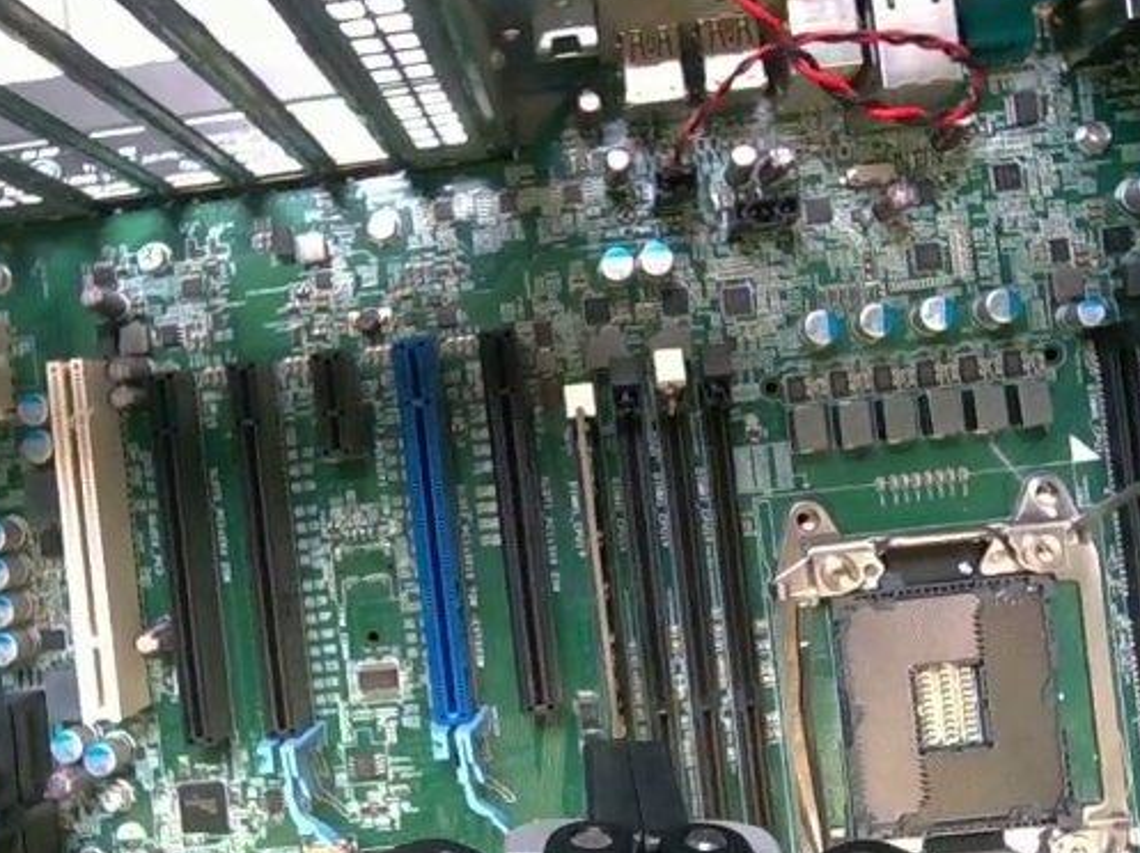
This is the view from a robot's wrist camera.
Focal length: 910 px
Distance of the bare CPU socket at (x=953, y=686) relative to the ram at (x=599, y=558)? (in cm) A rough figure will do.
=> approx. 9 cm
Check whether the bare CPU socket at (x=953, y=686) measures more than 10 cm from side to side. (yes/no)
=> no
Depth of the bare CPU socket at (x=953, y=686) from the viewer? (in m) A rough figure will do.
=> approx. 0.21 m
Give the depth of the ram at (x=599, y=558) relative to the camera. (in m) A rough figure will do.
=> approx. 0.21 m
